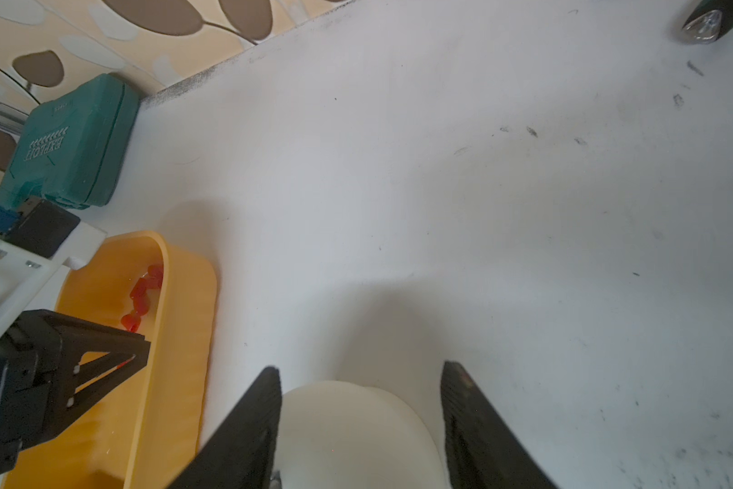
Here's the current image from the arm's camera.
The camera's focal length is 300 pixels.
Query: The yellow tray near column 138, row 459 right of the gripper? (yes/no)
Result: No
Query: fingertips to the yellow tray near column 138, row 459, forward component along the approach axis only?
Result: Roughly 54 mm
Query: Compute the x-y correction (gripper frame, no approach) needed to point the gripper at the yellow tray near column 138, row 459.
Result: 154 mm to the left / 152 mm down
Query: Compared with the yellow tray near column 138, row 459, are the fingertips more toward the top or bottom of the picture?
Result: Top
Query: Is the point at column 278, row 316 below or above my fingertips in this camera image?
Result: Above
